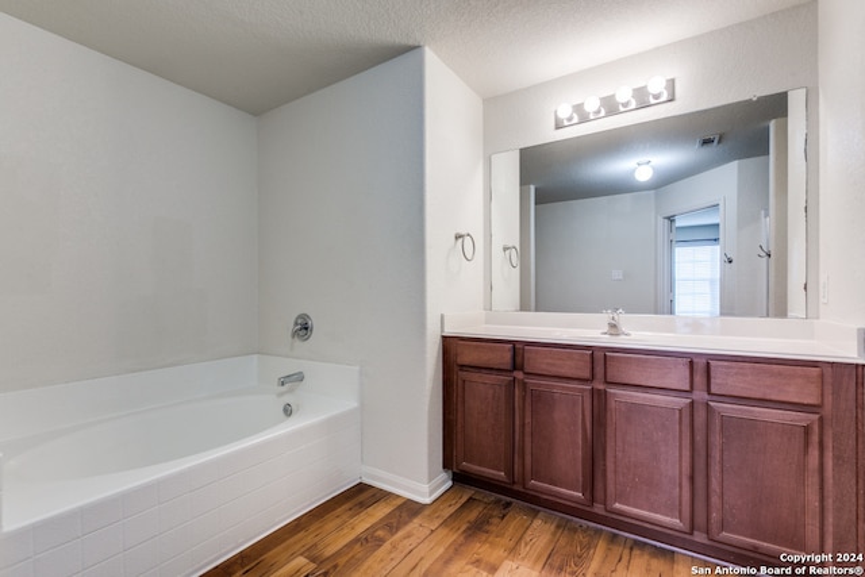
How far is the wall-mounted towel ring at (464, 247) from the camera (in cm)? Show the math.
Endpoints: (456, 232), (471, 261)
Actual size ≈ 20.6 cm
Size in pixels = √((471 − 456)² + (261 − 232)²) = 33 px
Focal length ≈ 390 px
Depth = focal length × actual size / size in pixels = 390 × 20.6 / 33 = 243.5 cm
